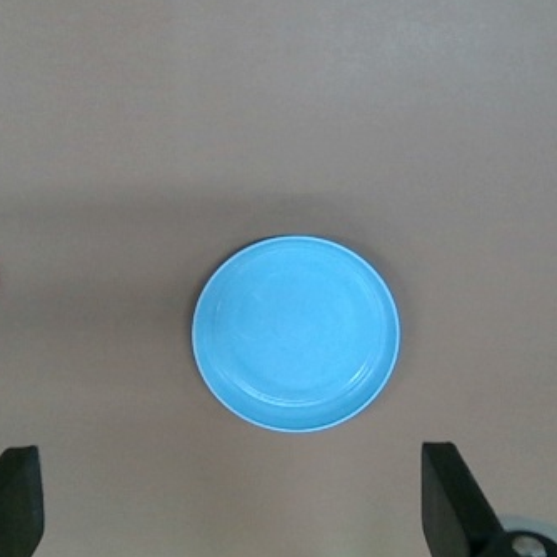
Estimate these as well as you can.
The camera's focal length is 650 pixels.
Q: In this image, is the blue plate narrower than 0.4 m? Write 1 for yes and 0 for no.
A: 1
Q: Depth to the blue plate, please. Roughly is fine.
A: Depth: 0.64 m.
